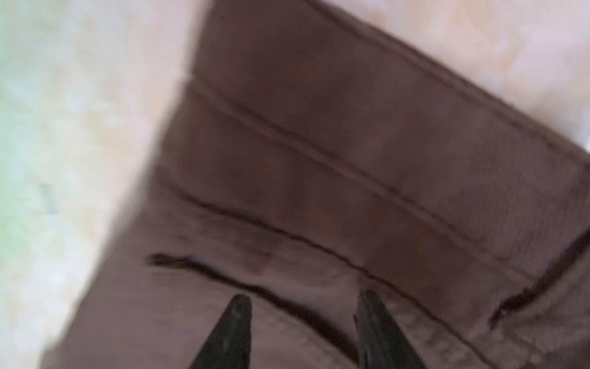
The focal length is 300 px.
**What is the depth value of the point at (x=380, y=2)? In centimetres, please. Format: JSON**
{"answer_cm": 10.0}

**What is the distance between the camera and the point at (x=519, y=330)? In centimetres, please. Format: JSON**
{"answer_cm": 11.1}

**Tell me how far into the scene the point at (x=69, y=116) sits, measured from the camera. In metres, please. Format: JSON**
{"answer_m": 0.177}

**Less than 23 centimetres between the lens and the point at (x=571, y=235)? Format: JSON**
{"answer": true}

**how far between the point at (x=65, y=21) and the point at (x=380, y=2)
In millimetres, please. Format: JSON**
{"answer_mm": 171}

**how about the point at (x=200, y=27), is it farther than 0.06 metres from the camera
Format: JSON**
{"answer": true}

